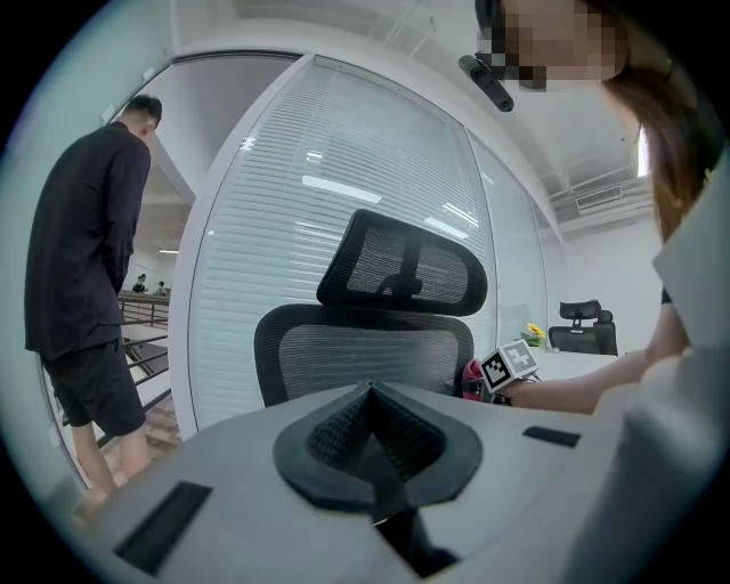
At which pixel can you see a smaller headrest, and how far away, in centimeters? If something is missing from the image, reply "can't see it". (405,264), 30 cm
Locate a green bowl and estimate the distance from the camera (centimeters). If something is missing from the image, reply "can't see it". can't see it
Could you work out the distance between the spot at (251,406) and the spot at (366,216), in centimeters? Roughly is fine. 46
